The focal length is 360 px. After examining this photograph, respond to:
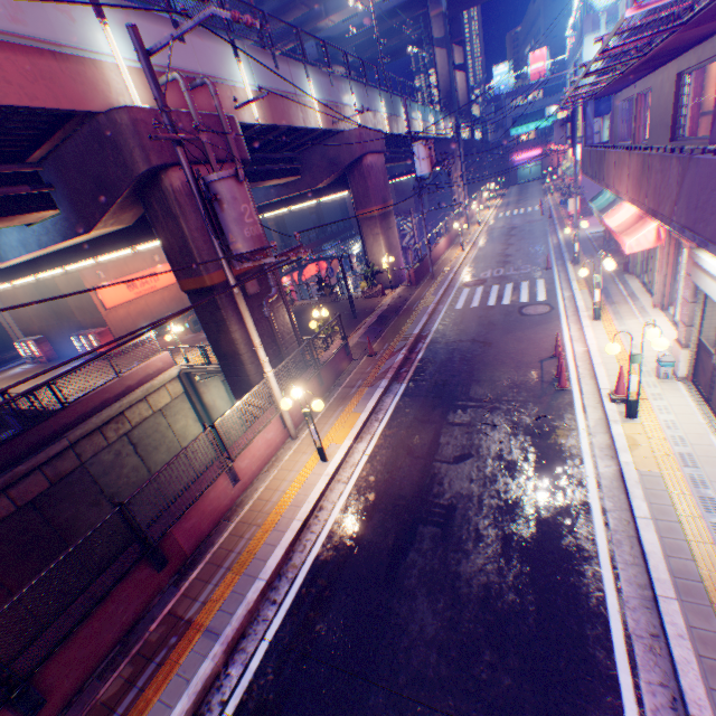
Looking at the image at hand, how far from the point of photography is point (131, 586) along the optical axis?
670 centimetres

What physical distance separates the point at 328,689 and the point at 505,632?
2.77 meters

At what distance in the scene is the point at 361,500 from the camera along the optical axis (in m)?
8.38

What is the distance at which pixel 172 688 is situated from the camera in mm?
5621

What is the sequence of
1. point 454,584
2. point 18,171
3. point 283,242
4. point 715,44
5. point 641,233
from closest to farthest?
point 454,584
point 715,44
point 18,171
point 641,233
point 283,242

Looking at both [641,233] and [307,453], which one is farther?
[641,233]

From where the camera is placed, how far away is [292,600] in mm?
6645

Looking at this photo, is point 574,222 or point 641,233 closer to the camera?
point 641,233

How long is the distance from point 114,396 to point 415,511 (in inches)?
611

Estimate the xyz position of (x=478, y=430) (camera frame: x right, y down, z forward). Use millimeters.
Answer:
(3212, 1927, 9562)

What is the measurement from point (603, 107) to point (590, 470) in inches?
734

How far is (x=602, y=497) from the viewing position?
6953 millimetres

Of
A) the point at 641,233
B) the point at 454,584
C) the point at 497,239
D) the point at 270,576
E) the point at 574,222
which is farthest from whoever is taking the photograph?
the point at 497,239

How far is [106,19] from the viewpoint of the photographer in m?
8.70

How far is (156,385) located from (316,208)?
206ft

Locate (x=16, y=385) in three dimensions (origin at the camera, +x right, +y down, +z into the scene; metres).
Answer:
(-3.61, 0.29, 3.78)

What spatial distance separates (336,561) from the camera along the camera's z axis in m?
7.14

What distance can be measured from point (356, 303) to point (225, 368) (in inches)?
445

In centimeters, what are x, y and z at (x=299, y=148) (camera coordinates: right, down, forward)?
(-341, -1219, 2081)

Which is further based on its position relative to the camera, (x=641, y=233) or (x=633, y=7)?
(x=641, y=233)

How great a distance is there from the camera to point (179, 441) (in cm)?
1941

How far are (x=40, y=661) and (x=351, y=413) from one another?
806cm

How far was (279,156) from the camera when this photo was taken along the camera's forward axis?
63.6 ft
